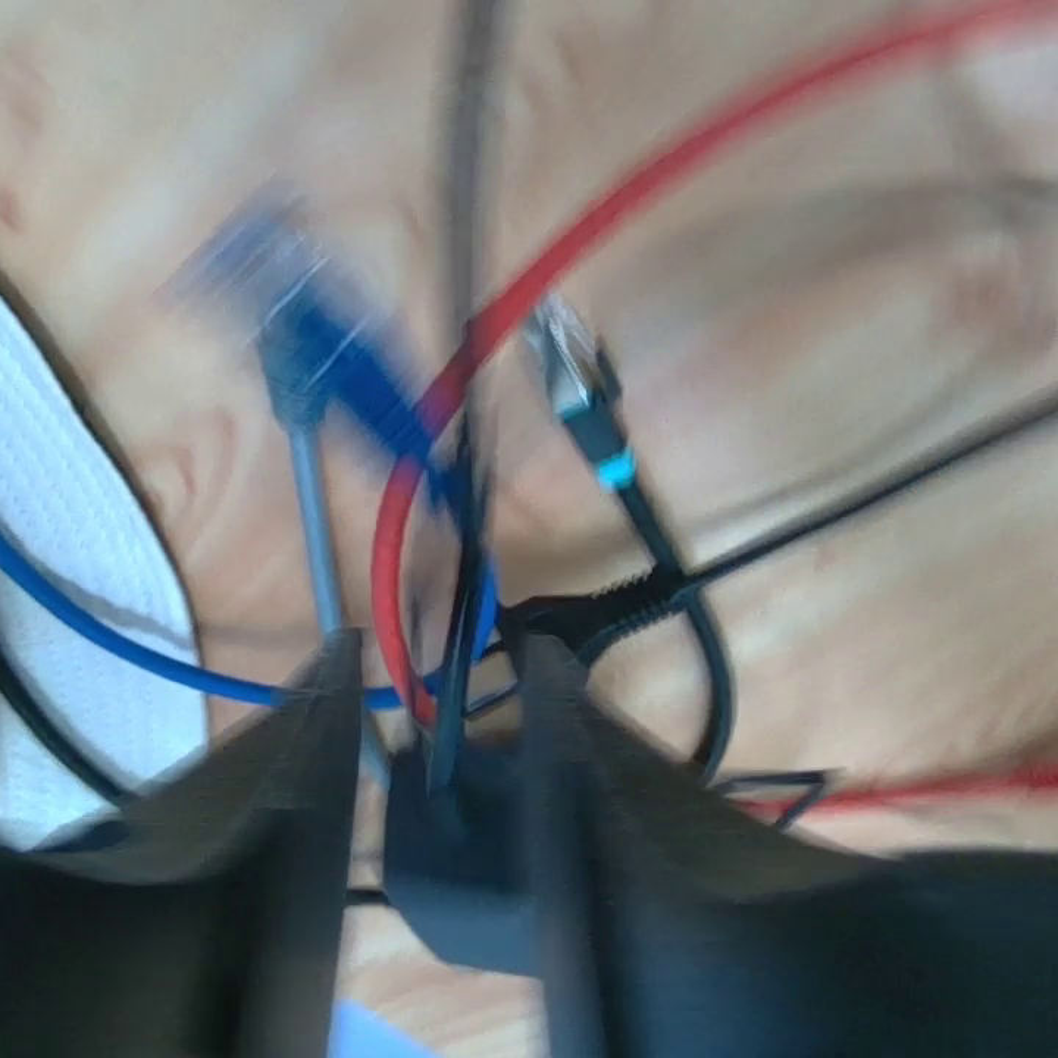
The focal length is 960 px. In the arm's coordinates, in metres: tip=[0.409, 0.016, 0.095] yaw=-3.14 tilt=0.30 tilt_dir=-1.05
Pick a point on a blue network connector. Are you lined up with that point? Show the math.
Blue network connector: at (324, 331)
Going straight down, the gripper lands at: (504, 406)
Error right in the image ≈ -0.041 m
Error up in the image ≈ 0.017 m
Image right, in the arm's axes = (cos(yaw), sin(yaw)) = (cos(-3.14), sin(-3.14)) = (-1.000, -0.002)
Image up, in the arm's axes = (-sin(yaw), cos(yaw)) = (0.002, -1.000)
Move = error right × image right + error up × image up = -0.041 × (-1.000, -0.002) + 0.017 × (0.002, -1.000) = (0.041, -0.017) m
Target = tip + move = (0.409, 0.016) + (0.041, -0.017) = (0.450, -0.001) m
Length of the move = √(0.041² + (-0.017)²) = 0.044 m
Lined up (within 0.02 m)? 0.044 ≥ 0.02, so no
